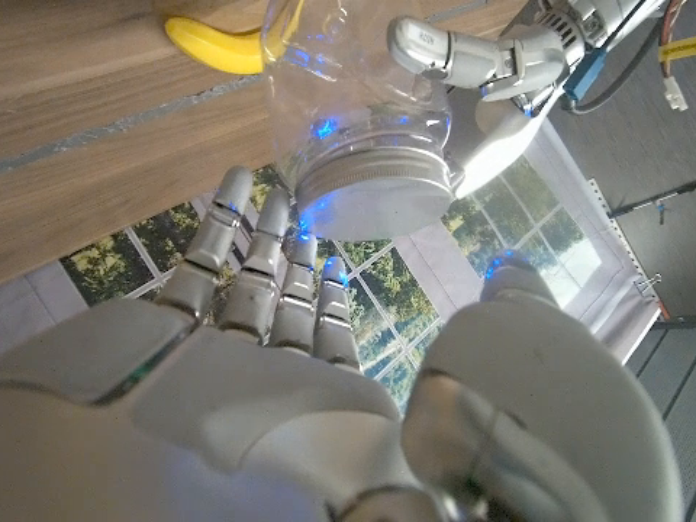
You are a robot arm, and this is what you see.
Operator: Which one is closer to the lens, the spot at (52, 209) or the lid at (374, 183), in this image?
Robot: lid at (374, 183)
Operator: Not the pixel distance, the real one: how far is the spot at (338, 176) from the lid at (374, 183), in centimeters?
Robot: 1.7
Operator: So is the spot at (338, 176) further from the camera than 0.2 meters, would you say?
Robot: Nope.
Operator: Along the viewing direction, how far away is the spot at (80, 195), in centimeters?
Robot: 44.0
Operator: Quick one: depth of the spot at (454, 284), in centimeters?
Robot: 78.2
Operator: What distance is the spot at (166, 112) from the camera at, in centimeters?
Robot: 40.5
